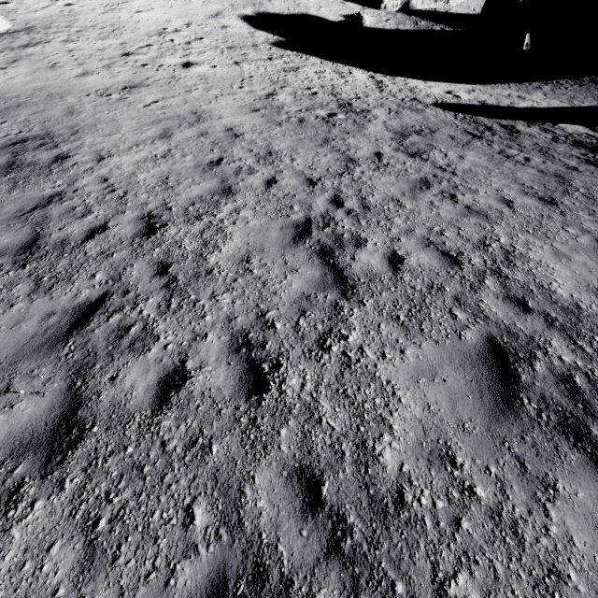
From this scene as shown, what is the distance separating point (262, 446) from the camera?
3.13 meters

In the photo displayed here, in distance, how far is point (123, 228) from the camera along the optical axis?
237 inches

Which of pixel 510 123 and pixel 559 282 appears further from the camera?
pixel 510 123

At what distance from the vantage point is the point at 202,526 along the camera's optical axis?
2666 mm

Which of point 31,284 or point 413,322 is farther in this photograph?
point 31,284

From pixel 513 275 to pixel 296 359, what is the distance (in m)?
4.07

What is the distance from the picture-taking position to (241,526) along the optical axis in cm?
266

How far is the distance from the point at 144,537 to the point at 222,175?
7620 millimetres

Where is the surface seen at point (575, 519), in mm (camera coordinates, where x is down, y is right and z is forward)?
(1963, 2464, 2668)

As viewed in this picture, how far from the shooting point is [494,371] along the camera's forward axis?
3.76 m

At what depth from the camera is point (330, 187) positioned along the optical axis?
7617 millimetres

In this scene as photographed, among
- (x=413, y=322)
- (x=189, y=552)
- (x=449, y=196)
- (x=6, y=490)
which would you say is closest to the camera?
(x=189, y=552)

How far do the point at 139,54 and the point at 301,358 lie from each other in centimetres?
2007

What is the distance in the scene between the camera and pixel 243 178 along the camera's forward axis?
785 centimetres

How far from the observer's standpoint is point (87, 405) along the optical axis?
3.48m

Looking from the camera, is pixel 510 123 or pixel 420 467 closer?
pixel 420 467

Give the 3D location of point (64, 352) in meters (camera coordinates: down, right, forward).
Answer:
(0.72, -3.14, 4.00)

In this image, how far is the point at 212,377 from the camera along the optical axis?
3.72 m

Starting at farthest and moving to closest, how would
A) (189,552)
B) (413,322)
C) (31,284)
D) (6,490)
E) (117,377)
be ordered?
(31,284), (413,322), (117,377), (6,490), (189,552)

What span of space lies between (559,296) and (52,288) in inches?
319

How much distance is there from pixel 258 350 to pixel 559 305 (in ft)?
15.1

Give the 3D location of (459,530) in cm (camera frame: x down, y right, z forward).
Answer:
(202, 140, 261)

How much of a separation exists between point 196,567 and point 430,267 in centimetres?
507
